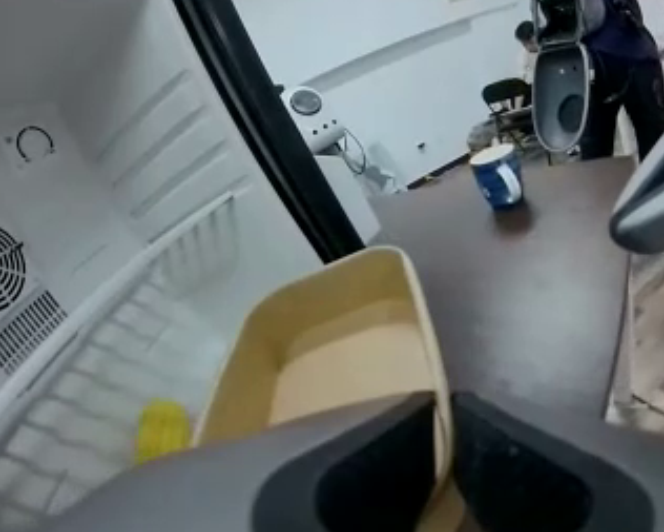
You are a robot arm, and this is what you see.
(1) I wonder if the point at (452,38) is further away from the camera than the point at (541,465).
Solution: Yes
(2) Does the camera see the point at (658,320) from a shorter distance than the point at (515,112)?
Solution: Yes
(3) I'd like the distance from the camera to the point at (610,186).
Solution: The distance between the lens and the point at (610,186) is 337 millimetres.
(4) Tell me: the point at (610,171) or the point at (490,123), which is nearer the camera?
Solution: Measured from the camera, the closer of the point at (610,171) and the point at (490,123) is the point at (610,171).
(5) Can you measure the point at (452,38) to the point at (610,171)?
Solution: The estimated distance from the point at (610,171) to the point at (452,38) is 3285 millimetres.
